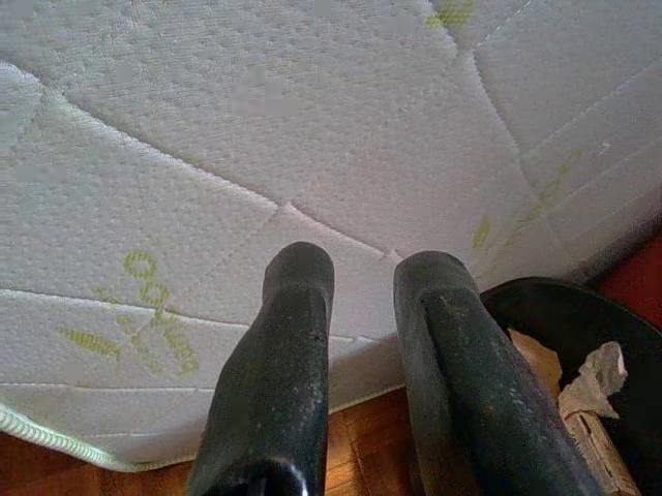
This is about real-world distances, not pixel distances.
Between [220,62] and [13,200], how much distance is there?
0.093 metres

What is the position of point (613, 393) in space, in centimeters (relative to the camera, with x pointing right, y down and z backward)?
(33.3, 16.9, -49.4)

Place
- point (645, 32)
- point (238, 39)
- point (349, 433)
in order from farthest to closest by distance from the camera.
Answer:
1. point (349, 433)
2. point (645, 32)
3. point (238, 39)

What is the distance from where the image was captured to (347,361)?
0.466 metres

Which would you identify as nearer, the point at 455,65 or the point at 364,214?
the point at 455,65

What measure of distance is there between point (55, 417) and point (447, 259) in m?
0.338

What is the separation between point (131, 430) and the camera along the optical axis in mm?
393

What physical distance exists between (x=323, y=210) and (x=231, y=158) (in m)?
0.064

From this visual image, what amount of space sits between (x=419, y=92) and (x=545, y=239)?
10.54 inches

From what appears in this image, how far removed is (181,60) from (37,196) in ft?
0.253

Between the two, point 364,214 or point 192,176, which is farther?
point 364,214

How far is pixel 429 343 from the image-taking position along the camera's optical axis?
6.9cm

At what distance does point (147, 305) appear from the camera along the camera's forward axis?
23.6cm

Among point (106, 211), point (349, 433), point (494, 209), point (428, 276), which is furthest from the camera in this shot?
point (349, 433)

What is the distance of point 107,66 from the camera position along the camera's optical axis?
128 millimetres

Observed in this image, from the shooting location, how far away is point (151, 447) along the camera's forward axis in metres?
0.462

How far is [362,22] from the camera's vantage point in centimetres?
14.6

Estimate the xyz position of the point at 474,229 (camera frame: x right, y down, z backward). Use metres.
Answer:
(0.105, -0.015, -0.312)

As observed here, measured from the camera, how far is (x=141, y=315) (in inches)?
9.54

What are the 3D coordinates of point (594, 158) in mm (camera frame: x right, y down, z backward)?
(183, -65, -292)

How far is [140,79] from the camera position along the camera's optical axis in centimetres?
13.4

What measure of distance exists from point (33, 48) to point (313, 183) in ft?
0.382
